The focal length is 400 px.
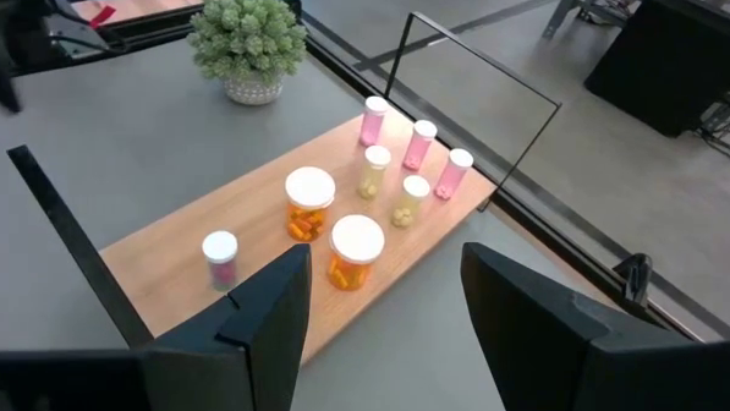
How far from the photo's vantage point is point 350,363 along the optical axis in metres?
0.380

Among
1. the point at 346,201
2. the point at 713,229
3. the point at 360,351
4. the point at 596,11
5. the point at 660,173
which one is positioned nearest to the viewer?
the point at 360,351

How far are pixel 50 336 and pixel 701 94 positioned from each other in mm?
2601

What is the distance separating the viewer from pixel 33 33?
49.5 cm

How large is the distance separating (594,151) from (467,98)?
0.705 m

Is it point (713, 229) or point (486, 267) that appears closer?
point (486, 267)

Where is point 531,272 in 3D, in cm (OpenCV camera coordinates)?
(3.6, 1.4, 8.6)

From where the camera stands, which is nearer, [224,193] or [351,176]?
[224,193]

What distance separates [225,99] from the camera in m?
0.567

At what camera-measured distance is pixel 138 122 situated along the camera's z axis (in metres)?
0.509

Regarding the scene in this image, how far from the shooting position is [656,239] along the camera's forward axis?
1.738 metres

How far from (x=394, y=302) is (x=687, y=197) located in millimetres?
2155

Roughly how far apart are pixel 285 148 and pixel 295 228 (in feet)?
0.583

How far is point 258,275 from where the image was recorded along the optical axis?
86mm

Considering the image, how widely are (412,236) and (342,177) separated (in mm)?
104

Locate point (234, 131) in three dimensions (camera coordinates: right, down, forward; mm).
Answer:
(-177, -100, 533)

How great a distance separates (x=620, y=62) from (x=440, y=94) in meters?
1.022

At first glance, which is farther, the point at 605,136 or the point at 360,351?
the point at 605,136

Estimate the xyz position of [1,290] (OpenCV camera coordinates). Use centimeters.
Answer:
(-33.2, 7.8, 35.6)

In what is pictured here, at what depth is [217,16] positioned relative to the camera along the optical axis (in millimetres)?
489

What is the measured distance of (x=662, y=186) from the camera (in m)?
1.959

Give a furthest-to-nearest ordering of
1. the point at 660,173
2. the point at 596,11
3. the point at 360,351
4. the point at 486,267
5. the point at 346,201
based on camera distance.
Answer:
the point at 596,11 > the point at 660,173 > the point at 346,201 > the point at 360,351 > the point at 486,267

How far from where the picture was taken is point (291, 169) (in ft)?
1.471
